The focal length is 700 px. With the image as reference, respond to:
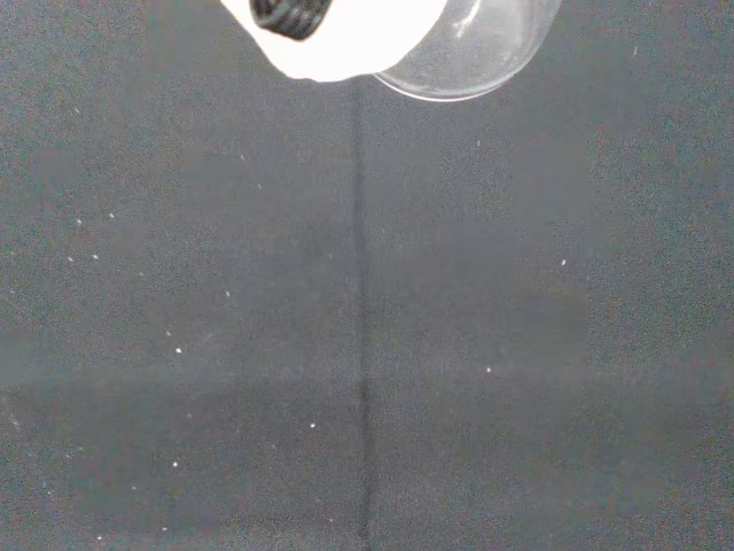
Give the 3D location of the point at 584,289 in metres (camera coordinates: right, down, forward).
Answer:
(0.108, 0.007, 0.355)

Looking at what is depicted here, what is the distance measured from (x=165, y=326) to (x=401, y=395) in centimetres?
11.7

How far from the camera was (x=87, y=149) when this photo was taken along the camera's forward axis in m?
0.366

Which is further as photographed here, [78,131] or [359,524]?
[78,131]

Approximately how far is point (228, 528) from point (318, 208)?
15.9 centimetres

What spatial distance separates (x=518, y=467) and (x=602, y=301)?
9.5 cm

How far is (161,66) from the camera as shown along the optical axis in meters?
0.387

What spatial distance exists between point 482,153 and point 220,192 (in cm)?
14.1

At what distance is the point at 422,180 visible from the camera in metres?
0.372

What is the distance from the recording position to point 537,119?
39.1 centimetres

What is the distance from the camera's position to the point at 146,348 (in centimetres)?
32.9

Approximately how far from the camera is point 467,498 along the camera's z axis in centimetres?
31.4

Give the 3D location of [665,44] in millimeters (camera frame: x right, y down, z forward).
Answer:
(174, -137, 416)

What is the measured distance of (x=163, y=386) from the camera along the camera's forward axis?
32.3 centimetres

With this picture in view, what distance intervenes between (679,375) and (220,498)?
0.223 metres

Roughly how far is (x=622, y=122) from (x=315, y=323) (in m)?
0.207

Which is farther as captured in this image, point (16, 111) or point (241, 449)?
point (16, 111)

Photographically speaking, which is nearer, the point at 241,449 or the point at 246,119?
the point at 241,449

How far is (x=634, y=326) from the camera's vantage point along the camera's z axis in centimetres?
35.0

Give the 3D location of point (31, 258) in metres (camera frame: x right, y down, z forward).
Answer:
(-0.163, -0.009, 0.341)

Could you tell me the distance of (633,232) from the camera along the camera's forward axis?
0.369 metres
